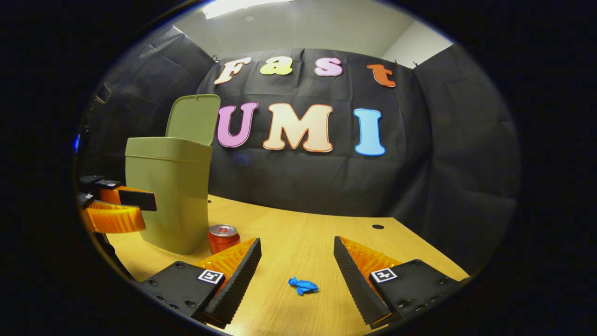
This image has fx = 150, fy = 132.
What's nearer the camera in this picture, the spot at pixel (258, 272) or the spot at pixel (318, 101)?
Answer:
spot at pixel (258, 272)
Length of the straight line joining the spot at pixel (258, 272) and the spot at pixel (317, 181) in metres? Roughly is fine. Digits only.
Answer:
0.59
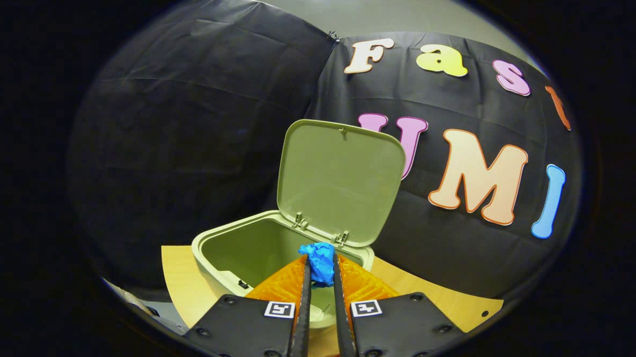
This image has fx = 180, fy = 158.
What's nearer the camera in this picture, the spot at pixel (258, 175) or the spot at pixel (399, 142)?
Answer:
spot at pixel (399, 142)
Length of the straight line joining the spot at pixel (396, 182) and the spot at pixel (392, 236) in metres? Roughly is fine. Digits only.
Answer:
0.53
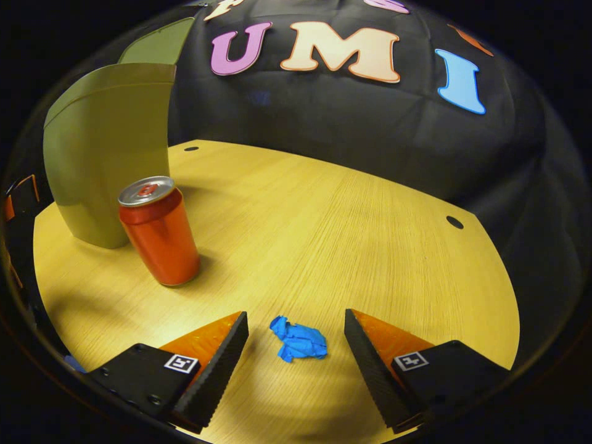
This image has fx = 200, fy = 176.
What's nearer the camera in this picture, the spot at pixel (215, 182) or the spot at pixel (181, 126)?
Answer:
spot at pixel (215, 182)
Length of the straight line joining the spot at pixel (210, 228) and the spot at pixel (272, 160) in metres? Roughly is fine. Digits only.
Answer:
0.37
